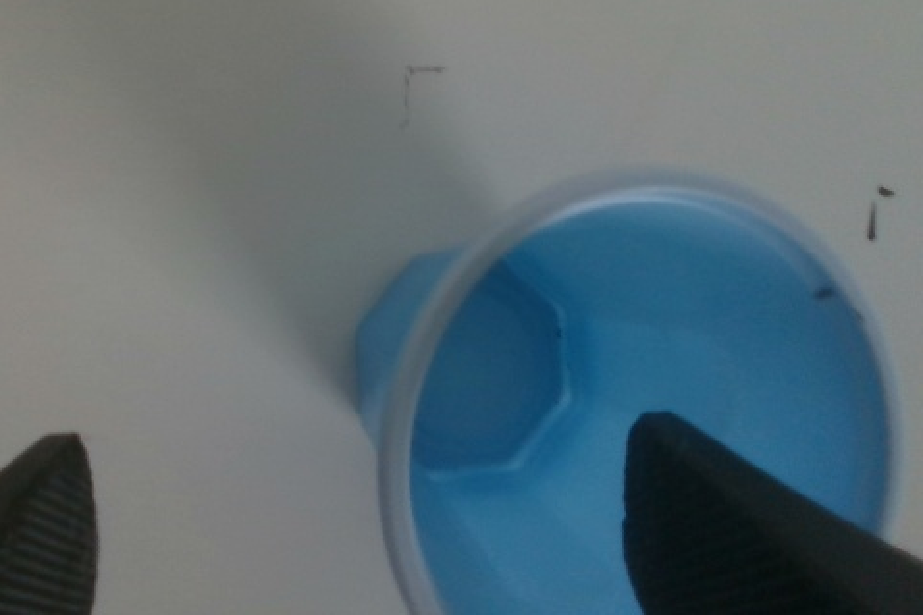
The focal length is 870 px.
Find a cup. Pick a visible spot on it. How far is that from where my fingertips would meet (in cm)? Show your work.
Where the fingertips would meet: pixel (374, 482), depth ≈ 11.9 cm
Cup: pixel (646, 365), depth ≈ 16.8 cm
Ahead = object depth - fingertip depth = 16.8 - 11.9 = 4.9 cm
Right of the fingertips ≈ 5.4 cm
Down from the fingertips ≈ -1.1 cm
Total distance = √(ahead² + right² + down²) = √(4.9² + 5.4² + (-1.1)²) = 7.4 cm
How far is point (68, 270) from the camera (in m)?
0.165
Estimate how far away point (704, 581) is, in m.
0.097
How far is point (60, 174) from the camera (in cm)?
16.4
